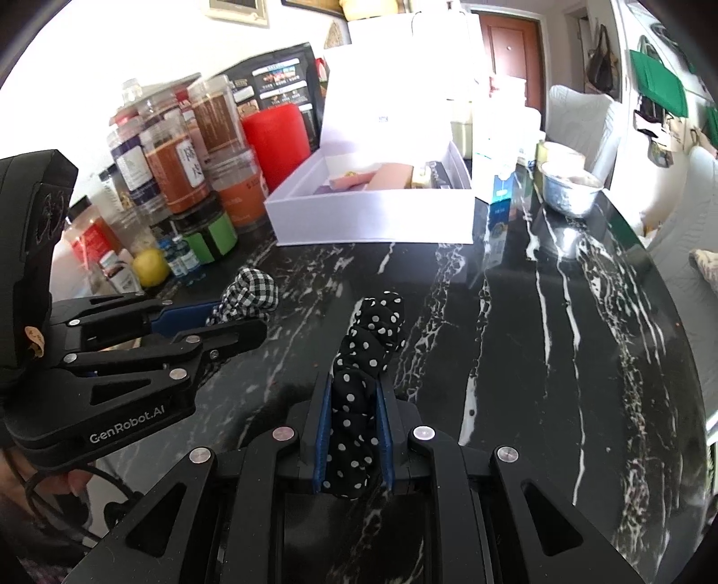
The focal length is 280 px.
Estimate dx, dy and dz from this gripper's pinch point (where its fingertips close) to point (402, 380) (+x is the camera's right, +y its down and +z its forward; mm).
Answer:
(32, 12, 48)

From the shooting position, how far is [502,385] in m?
0.159

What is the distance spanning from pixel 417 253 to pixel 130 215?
1.304 ft

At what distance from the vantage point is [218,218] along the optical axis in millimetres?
302

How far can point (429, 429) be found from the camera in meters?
0.078

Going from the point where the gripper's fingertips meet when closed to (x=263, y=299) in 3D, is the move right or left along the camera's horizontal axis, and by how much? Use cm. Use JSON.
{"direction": "left", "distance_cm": 5.0}

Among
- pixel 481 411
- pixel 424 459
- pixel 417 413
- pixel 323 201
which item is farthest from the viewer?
pixel 323 201

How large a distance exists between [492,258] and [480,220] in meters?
0.075

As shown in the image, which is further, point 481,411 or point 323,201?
point 323,201

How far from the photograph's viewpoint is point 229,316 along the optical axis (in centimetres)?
14.5

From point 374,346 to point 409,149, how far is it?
1.309ft

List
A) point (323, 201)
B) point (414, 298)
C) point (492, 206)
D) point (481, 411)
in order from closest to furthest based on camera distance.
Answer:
point (481, 411)
point (414, 298)
point (323, 201)
point (492, 206)

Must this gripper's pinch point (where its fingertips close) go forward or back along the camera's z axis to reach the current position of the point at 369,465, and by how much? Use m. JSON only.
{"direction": "back", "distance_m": 0.031}

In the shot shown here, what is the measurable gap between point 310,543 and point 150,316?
0.523 ft

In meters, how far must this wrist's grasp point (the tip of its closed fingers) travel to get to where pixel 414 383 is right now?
0.061

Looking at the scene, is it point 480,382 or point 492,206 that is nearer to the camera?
point 480,382

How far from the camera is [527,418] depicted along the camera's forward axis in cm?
13.9

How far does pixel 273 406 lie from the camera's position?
0.587 ft

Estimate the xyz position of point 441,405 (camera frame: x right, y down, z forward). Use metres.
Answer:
(0.056, 0.062, 0.160)

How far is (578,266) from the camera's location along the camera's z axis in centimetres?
21.4

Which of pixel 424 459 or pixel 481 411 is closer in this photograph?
pixel 424 459

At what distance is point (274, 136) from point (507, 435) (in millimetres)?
433

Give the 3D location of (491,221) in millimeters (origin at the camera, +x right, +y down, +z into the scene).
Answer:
(163, -101, 287)

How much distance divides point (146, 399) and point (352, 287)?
0.644 feet

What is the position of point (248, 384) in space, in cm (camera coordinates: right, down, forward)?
(-8.0, 5.9, 19.4)

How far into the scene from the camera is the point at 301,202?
0.892 feet

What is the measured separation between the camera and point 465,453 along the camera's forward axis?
71mm
